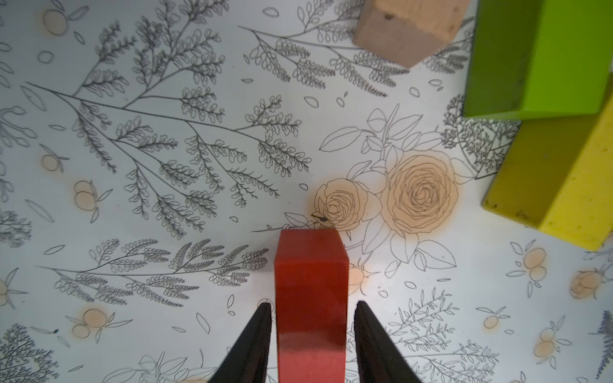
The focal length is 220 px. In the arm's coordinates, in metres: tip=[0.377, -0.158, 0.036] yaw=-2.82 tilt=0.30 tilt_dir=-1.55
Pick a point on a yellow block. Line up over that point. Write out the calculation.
Yellow block: at (563, 185)
Going straight down, the gripper lands at: (309, 311)
Error right in the picture ≈ 0.098 m
Error up in the picture ≈ 0.053 m
Picture right, in the arm's axes = (cos(yaw), sin(yaw)) = (cos(-2.82), sin(-2.82)) = (-0.949, -0.316)
Picture up, in the arm's axes = (-sin(yaw), cos(yaw)) = (0.316, -0.949)
Move = error right × picture right + error up × picture up = 0.098 × (-0.949, -0.316) + 0.053 × (0.316, -0.949) = (-0.076, -0.081) m
Target = tip + move = (0.377, -0.158) + (-0.076, -0.081) = (0.301, -0.239) m
Length of the move = √((-0.076)² + (-0.081)²) = 0.111 m
Lined up already (within 0.02 m)? 0.111 ≥ 0.02, so no
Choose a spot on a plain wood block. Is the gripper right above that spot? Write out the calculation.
Plain wood block: at (404, 26)
Going straight down, the gripper lands at: (309, 311)
Error right in the picture ≈ 0.030 m
Error up in the picture ≈ 0.104 m
Picture right, in the arm's axes = (cos(yaw), sin(yaw)) = (cos(-2.82), sin(-2.82)) = (-0.949, -0.316)
Picture up, in the arm's axes = (-sin(yaw), cos(yaw)) = (0.316, -0.949)
Move = error right × picture right + error up × picture up = 0.030 × (-0.949, -0.316) + 0.104 × (0.316, -0.949) = (0.004, -0.108) m
Target = tip + move = (0.377, -0.158) + (0.004, -0.108) = (0.381, -0.266) m
Length of the move = √(0.004² + (-0.108)²) = 0.108 m
Lined up (within 0.02 m)? 0.108 ≥ 0.02, so no
